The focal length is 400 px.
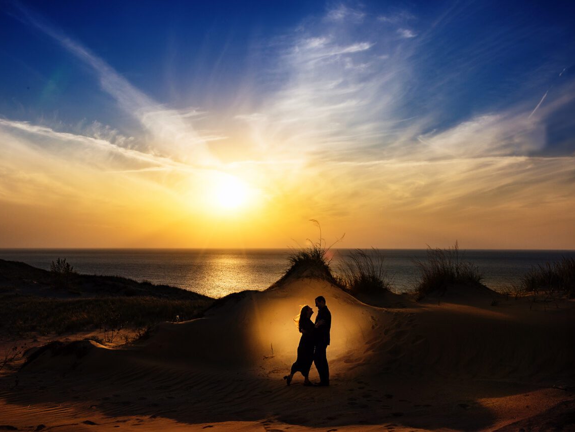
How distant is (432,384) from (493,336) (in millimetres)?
2685

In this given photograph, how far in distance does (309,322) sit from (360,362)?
6.87 ft

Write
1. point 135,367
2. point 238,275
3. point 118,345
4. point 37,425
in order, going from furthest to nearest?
point 238,275, point 118,345, point 135,367, point 37,425

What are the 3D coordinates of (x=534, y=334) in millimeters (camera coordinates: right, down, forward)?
(5986, 2863, 9554)

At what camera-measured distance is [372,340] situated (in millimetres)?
10698

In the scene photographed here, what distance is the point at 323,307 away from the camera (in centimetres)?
847

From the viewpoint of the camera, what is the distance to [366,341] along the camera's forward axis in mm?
10795

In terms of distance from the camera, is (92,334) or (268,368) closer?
(268,368)

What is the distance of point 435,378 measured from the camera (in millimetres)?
8626

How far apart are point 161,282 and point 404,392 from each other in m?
50.5

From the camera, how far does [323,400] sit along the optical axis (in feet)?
24.0

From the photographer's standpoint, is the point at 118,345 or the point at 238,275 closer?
the point at 118,345

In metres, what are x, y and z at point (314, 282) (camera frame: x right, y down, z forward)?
(0.94, 2.34, 13.96)

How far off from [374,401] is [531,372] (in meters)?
4.00

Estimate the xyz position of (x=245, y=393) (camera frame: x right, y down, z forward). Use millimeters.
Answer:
(-865, 3635, 8216)

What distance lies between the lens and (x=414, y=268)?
77.7 m

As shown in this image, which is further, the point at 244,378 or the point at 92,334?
the point at 92,334

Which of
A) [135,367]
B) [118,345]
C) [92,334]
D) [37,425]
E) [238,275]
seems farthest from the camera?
[238,275]

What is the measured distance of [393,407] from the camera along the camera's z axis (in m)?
6.78

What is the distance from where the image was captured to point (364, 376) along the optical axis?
8.81 meters

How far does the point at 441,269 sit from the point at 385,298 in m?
2.56

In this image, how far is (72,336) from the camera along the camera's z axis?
1504 cm

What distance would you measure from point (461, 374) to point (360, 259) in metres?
11.8
